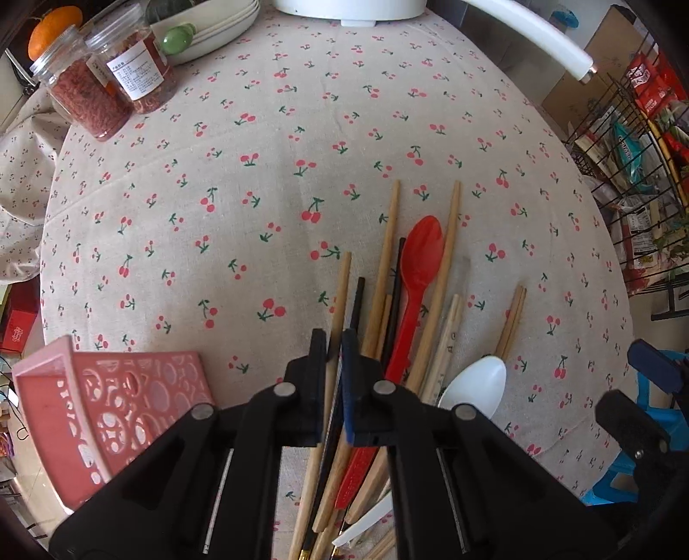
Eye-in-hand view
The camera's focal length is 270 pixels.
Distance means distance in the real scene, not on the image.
How much distance lies between the spot at pixel (166, 99) and the spot at pixel (217, 188), point to point? roughly 14.9 centimetres
From where this photo was taken, how far away is the spot at pixel (217, 188)? roughly 16.8 centimetres
From this vantage point, how far off is the spot at pixel (121, 224)? roughly 16.2 centimetres
Are the camera and the spot at pixel (447, 251) more than 20 centimetres apart? (Y/N) N
Identify the one closer to the camera: the spot at pixel (453, 132) or the spot at pixel (342, 279). the spot at pixel (342, 279)
I'm wondering how far the spot at pixel (437, 370) is from the spot at pixel (447, 251). roughly 7.2 centimetres
